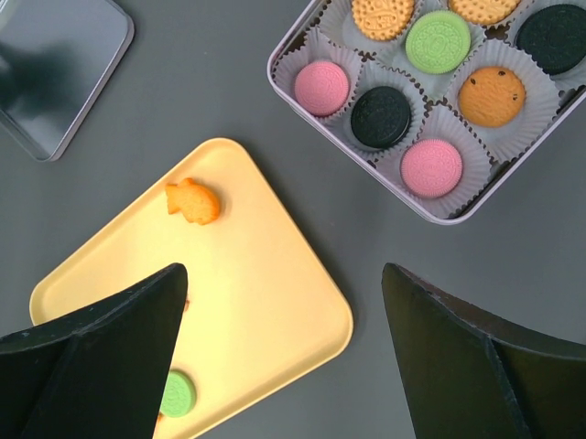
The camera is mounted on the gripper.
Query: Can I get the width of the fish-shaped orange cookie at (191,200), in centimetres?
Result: 3.4
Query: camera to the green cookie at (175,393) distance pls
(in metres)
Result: 0.342
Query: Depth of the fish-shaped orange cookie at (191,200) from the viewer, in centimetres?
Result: 32.6
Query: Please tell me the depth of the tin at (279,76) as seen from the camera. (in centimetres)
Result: 27.7
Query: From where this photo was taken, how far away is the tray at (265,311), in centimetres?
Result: 32.4
